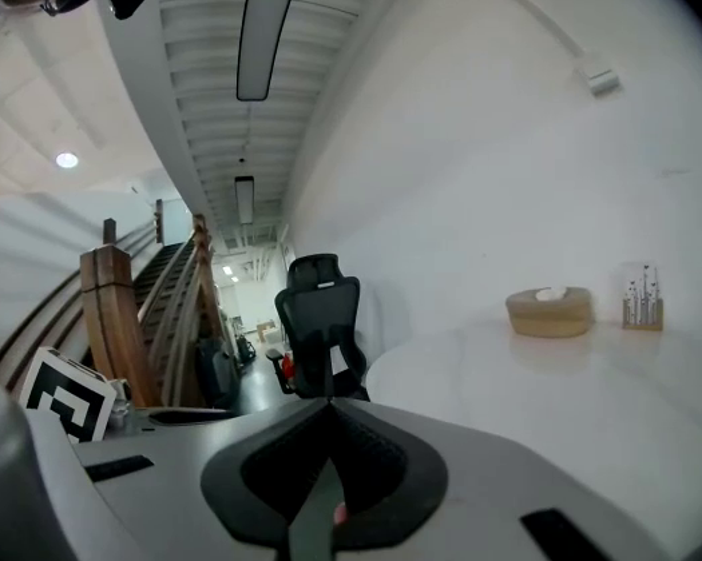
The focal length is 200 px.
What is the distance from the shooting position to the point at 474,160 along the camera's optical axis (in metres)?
0.56

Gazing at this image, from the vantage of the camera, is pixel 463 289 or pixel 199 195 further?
pixel 199 195

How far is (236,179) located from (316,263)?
5.095 feet

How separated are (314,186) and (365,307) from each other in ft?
4.03

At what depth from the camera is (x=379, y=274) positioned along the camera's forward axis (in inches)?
45.55

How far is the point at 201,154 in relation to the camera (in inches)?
60.42

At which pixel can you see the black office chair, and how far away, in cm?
(317, 326), 108.9 cm

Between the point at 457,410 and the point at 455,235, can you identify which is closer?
the point at 457,410

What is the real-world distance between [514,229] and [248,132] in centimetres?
216.6

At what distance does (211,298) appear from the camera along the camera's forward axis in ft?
7.32

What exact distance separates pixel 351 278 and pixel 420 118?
2.810 ft

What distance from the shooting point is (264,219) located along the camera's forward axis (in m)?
3.19

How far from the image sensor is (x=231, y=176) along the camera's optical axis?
6.927 ft

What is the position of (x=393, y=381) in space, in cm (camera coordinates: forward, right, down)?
(38.4, 9.1, 20.7)

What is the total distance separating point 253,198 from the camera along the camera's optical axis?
2218 millimetres

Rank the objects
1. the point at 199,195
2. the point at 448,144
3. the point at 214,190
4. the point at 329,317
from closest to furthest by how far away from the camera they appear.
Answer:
the point at 448,144 < the point at 329,317 < the point at 199,195 < the point at 214,190

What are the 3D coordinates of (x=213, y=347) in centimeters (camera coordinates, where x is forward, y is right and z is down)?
(168.8, -137.9, 66.5)

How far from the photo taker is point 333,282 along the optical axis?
3.499 feet
